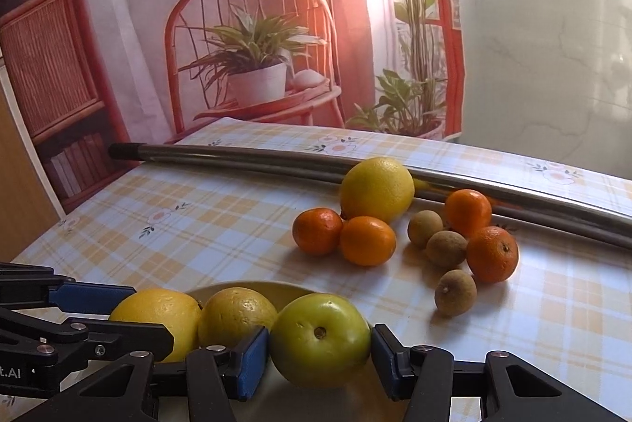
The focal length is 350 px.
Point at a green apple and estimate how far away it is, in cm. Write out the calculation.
Pixel: (319, 340)
Edge pixels: (319, 293), (319, 387)
Size in pixels = 387 - 293 = 94 px
True size ≈ 3.8 cm
Distance = focal length × true size / size in pixels = 350 × 3.8 / 94 = 14.1 cm
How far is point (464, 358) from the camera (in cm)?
18.1
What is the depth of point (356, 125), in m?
0.93
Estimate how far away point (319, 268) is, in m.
0.26
